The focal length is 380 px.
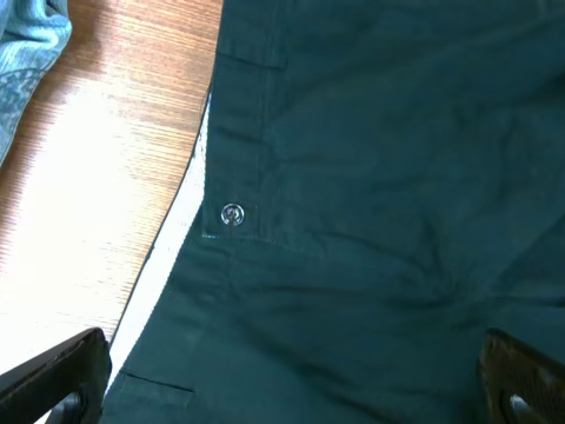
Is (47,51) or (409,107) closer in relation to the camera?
(47,51)

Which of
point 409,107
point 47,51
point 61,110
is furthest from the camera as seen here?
point 409,107

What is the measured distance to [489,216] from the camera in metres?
0.277

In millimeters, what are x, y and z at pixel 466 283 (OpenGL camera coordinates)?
(138, -53, -278)

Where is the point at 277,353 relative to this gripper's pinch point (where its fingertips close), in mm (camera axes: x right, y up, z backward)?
(-6, -66, -173)

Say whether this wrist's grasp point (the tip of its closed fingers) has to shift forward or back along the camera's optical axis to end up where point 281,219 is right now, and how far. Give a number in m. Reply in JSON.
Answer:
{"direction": "forward", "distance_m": 0.175}

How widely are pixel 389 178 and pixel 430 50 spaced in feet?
0.334

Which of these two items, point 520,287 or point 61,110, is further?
point 520,287

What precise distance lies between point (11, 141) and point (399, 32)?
0.275 metres

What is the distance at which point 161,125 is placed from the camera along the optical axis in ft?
0.880

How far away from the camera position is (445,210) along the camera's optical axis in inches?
10.85

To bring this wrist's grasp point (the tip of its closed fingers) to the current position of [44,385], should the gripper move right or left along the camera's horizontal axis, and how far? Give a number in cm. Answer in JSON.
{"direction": "left", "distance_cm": 4.8}

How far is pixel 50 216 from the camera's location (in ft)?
0.845

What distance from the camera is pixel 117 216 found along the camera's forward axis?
264 mm

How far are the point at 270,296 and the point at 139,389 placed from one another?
106mm

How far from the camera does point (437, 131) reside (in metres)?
0.283

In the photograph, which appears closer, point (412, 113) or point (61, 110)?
point (61, 110)

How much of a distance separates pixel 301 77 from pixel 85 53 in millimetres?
147

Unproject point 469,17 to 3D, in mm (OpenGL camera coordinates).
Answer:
(138, 144, -275)

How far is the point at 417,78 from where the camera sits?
280 millimetres

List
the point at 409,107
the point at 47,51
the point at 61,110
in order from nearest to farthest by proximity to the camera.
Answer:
1. the point at 47,51
2. the point at 61,110
3. the point at 409,107

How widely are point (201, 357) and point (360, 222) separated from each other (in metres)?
0.145

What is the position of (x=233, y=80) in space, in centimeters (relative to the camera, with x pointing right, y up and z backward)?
(-3.3, 9.1, -26.7)

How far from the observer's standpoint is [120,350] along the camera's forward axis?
10.46 inches

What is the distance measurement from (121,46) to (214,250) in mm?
153

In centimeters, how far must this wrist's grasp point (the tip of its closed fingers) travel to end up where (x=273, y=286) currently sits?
17.6

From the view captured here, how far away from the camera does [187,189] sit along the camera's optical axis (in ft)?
0.887
